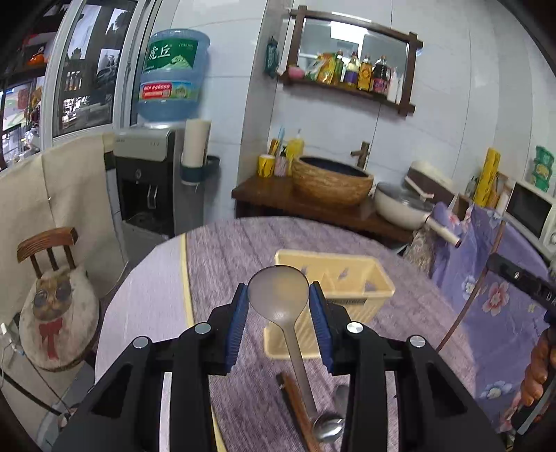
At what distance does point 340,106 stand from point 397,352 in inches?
48.16

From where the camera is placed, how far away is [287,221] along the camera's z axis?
671mm

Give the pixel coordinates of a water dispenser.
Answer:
[149,181]

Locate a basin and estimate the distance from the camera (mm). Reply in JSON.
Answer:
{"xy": [332, 184], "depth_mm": 789}

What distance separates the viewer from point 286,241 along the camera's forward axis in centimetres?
57.2

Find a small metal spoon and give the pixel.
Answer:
(328,426)

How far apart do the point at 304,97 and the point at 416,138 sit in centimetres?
68.4

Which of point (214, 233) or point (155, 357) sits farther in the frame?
point (214, 233)

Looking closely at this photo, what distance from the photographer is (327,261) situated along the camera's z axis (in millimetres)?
272

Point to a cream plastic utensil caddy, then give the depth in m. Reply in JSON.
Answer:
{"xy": [377, 283], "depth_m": 0.258}

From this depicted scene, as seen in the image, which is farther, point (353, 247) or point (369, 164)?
point (369, 164)

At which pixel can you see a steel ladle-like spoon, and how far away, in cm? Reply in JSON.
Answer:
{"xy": [278, 296], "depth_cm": 11.4}

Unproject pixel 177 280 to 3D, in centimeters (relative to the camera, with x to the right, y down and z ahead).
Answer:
(-19.7, 9.1, 37.7)

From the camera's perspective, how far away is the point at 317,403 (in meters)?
0.222

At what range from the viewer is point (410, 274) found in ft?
1.721

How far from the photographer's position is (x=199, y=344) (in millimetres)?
67

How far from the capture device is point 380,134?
39.60 inches

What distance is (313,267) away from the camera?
0.273m

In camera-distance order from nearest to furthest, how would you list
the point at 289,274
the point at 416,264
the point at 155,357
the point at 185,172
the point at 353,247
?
the point at 155,357 < the point at 289,274 < the point at 353,247 < the point at 185,172 < the point at 416,264

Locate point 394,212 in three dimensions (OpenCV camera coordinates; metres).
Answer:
(0.465, -0.084, 0.760)

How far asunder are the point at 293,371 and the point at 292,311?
0.738ft

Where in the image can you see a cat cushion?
(57, 306)

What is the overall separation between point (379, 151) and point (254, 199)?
30.44 inches
